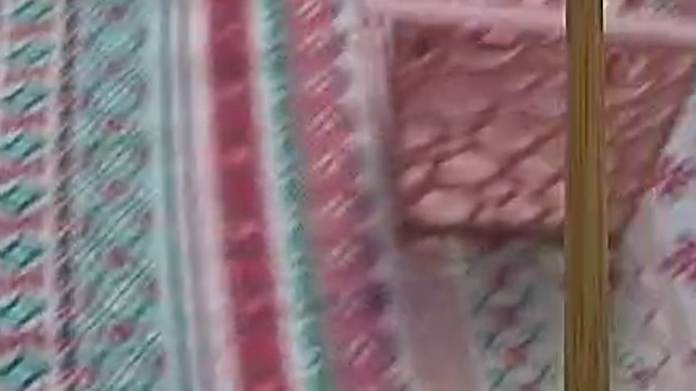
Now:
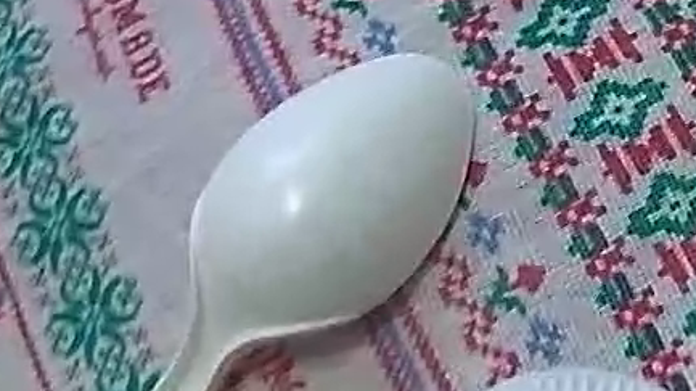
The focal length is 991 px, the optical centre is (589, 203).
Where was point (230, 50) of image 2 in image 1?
out of view
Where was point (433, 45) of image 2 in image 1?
out of view
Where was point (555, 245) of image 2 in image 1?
out of view
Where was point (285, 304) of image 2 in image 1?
out of view
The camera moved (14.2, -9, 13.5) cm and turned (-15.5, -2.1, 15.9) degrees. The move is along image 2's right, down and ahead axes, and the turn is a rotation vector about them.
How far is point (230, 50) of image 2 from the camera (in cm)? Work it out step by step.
In image 1: out of view, so can't triangulate
Depth by eye ≈ 16.0 cm
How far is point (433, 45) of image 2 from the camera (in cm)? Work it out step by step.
In image 1: out of view, so can't triangulate
Depth by eye ≈ 16.2 cm
